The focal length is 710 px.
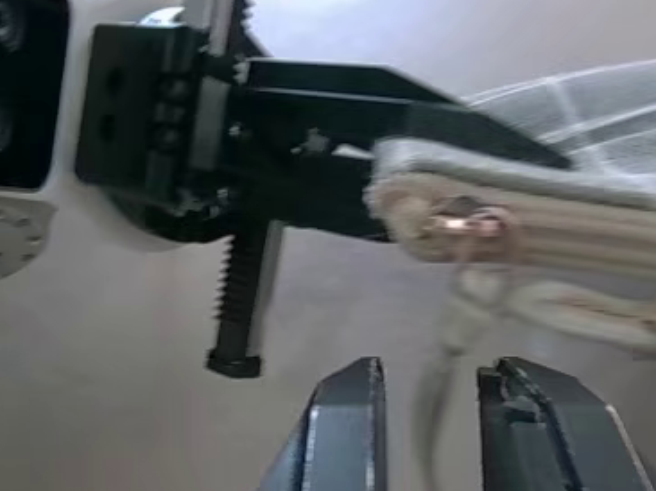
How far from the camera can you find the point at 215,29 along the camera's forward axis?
0.510 feet

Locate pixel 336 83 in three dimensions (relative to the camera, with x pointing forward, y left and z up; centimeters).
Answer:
(15.2, -0.2, 3.4)

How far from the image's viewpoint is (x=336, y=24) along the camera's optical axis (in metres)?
0.39

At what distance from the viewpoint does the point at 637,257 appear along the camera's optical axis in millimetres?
113

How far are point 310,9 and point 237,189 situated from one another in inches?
11.16

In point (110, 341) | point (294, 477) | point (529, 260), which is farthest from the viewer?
point (110, 341)

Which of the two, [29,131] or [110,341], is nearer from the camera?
[29,131]

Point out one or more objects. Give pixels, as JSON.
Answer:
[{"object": "pull cord", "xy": [452, 355]}]

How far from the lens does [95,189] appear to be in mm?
164

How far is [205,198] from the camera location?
16.1 centimetres

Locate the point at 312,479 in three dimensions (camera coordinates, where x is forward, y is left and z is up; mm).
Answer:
(65, 1, -22)

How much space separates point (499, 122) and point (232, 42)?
6.0 cm

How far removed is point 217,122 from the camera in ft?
0.51

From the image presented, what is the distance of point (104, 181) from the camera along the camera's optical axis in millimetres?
159

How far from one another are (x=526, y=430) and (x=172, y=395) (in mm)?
185

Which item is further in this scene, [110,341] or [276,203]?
[110,341]

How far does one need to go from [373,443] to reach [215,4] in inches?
4.54

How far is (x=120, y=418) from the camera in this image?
24.2cm
